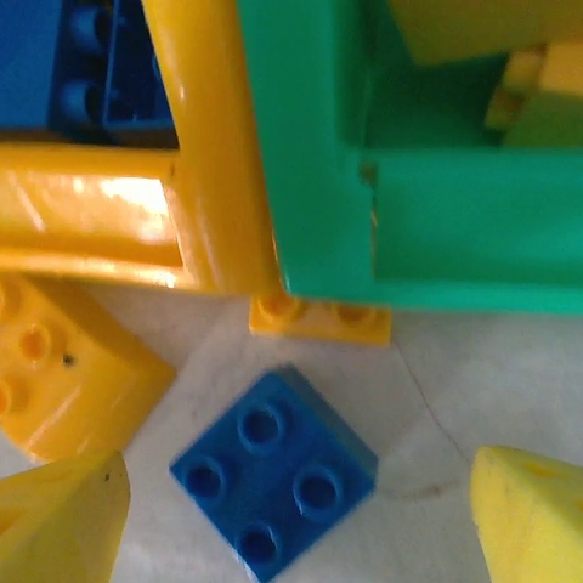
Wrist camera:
A curtain drawn across the picture starting from the right side would cover which first, the yellow brick at column 40, row 377 or the blue brick at column 271, row 474?
(1) the yellow brick (2) the blue brick
=> 2
If the yellow brick at column 40, row 377 slides right in the image, does the sideways gap between it and the blue brick at column 271, row 474 get smaller?
(1) yes (2) no
=> 1
